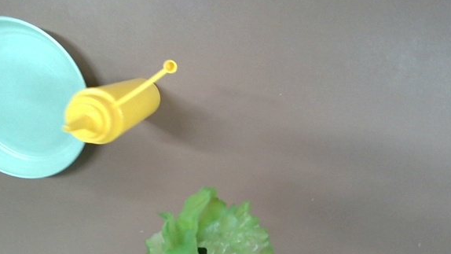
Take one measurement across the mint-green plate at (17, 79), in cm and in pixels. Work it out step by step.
Physical span ≈ 19.8 cm
Opposite edges: (20, 20), (20, 177)
Span in pixels = 177 − 20 = 157 px
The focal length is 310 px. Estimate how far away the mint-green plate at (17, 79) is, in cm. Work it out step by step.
Depth = focal length × physical span ÷ span in pixels = 310 × 19.8 ÷ 157 = 39.1 cm
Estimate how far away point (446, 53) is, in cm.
33.1
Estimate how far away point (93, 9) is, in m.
0.36
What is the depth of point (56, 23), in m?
0.37
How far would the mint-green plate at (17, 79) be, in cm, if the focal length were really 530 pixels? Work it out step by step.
Depth = focal length × physical span ÷ span in pixels = 530 × 19.8 ÷ 157 = 66.8 cm
